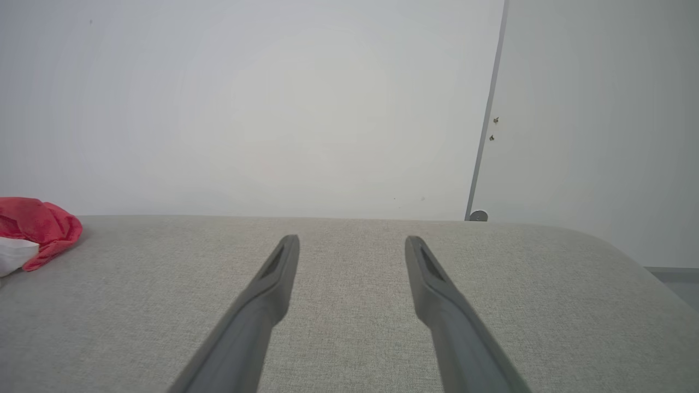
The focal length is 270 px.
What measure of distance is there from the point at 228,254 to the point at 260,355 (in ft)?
1.003

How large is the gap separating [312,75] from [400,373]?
48.7 centimetres

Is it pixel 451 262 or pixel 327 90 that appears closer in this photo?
pixel 451 262

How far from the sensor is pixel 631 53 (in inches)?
19.19

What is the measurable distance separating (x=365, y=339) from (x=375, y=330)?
0.013 m

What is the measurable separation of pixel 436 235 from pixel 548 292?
0.140 m

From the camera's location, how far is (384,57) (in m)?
0.492

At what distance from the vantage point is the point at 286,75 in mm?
515

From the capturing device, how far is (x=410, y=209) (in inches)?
24.01

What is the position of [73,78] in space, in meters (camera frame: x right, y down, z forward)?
(-0.561, -0.243, 0.531)

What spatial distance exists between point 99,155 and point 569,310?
873 millimetres

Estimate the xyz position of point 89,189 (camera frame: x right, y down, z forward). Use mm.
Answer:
(-620, -17, 634)

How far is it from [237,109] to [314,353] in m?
0.484

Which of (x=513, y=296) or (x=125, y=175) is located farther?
(x=125, y=175)

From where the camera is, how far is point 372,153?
564mm

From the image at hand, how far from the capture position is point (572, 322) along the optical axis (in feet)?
0.807

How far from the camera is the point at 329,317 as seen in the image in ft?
0.823

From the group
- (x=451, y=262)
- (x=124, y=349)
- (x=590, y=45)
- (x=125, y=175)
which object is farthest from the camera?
(x=125, y=175)

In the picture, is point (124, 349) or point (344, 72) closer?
point (124, 349)

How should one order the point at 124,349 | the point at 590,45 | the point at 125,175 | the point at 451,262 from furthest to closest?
the point at 125,175, the point at 590,45, the point at 451,262, the point at 124,349

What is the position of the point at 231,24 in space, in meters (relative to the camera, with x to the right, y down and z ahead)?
(-0.211, -0.314, 0.486)

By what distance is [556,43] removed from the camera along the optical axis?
1.606 feet

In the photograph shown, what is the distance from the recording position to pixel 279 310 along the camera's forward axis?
8.5 cm
